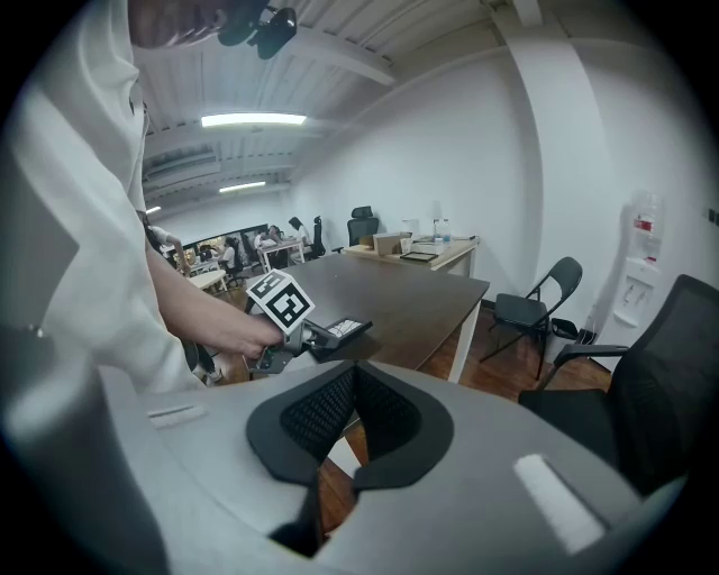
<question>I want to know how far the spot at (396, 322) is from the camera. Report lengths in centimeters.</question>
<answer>The spot at (396, 322) sits about 44.3 cm away.</answer>
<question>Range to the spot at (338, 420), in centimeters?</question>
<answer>8.4 cm from the camera.</answer>
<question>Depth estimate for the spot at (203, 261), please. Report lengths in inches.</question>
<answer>Close to 121.7 in.</answer>
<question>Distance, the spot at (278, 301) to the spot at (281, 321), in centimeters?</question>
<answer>roughly 2.9 cm</answer>
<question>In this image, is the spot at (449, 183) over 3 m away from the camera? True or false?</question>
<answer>false</answer>
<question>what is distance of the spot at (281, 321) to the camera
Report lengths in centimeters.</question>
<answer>Somewhere near 22.2 cm.</answer>
